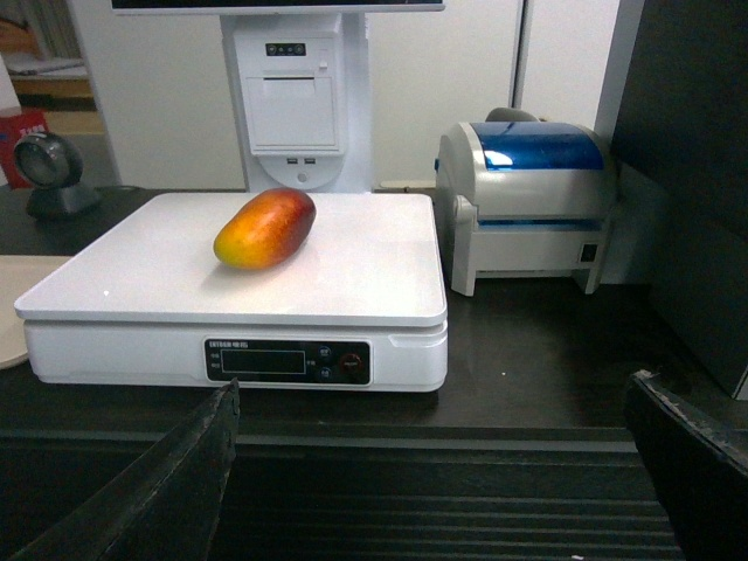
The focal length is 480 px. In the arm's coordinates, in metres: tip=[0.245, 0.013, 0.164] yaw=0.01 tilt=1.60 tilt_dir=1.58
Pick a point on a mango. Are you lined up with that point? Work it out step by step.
Mango: at (265, 229)
Where the gripper would land if it went straight down: below the image
Gap right in the image ~ -0.113 m
Gap up in the image ~ 0.298 m
Image right, in the arm's axes = (cos(yaw), sin(yaw)) = (cos(0.01), sin(0.01)) = (1.000, 0.010)
Image up, in the arm's axes = (-sin(yaw), cos(yaw)) = (-0.010, 1.000)
Move = gap right * image right + gap up * image up = -0.113 * (1.000, 0.010) + 0.298 * (-0.010, 1.000) = (-0.116, 0.297) m
Goal = tip + move = (0.245, 0.013) + (-0.116, 0.297) = (0.129, 0.310) m
Length of the move = sqrt((-0.116)**2 + 0.297**2) = 0.319 m
Lined up (within 0.02 m)? 0.319 >= 0.02, so no
